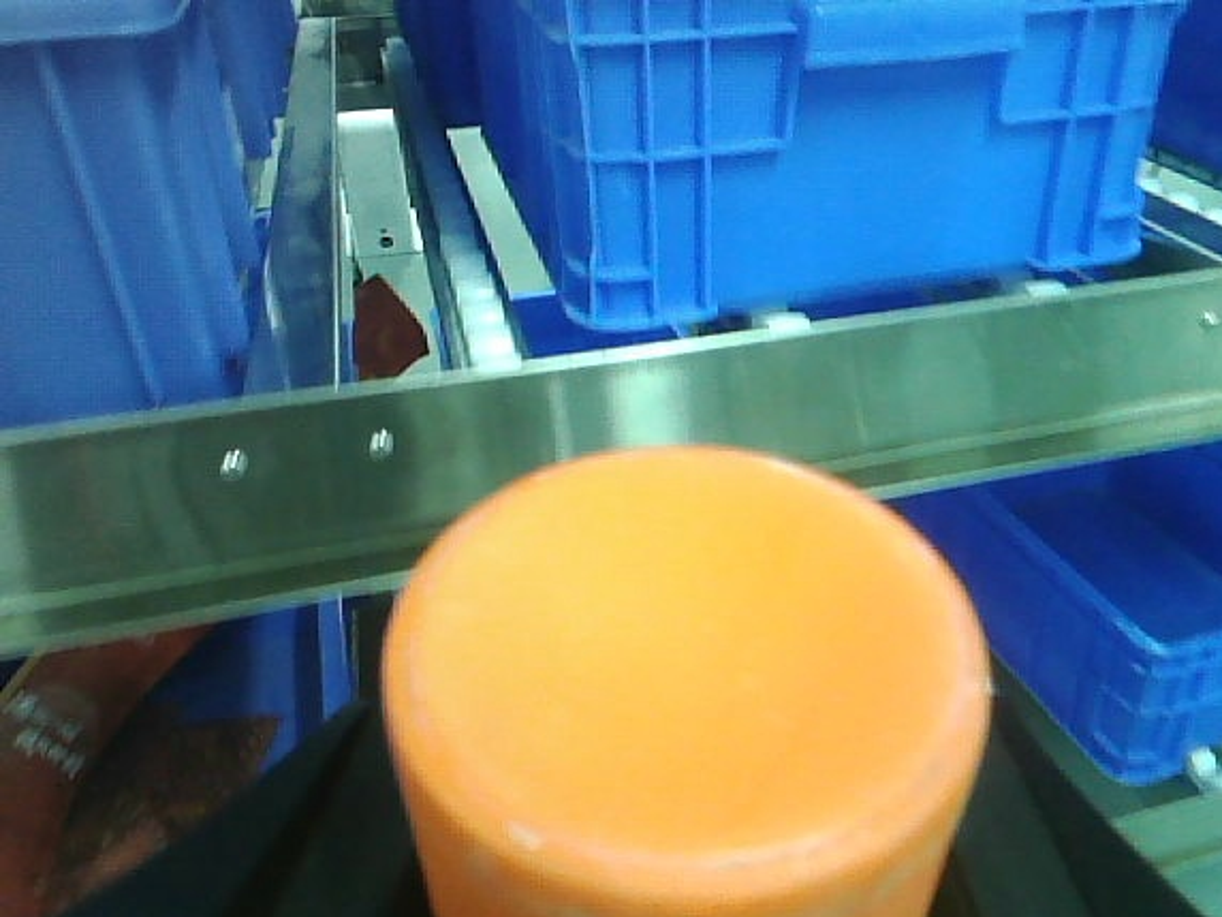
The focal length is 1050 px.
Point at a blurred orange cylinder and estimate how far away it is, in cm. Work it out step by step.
Position in the image: (684, 706)
Edge pixels: (389, 735), (988, 735)
Apparent span = 988 - 389 = 599 px
Actual span ≈ 4.3 cm
Depth = focal length · actual span / apparent span = 1050 · 4.3 / 599 = 7.5 cm
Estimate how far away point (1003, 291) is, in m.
0.615
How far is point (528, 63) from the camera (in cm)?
54.2
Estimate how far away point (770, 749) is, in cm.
7.4
